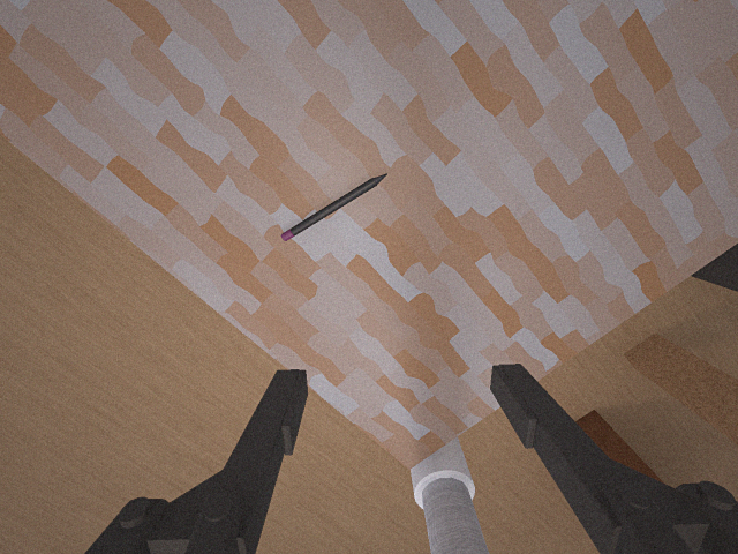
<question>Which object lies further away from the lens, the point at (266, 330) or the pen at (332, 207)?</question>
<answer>The point at (266, 330).</answer>
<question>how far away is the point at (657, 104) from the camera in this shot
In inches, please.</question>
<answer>~12.6 inches.</answer>
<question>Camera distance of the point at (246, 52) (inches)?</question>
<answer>~11.8 inches.</answer>
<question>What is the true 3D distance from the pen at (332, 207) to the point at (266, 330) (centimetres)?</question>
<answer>~17.7 centimetres.</answer>
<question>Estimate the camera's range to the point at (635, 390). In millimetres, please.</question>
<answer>~1486 millimetres.</answer>
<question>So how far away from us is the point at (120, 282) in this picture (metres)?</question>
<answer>~1.280 metres.</answer>
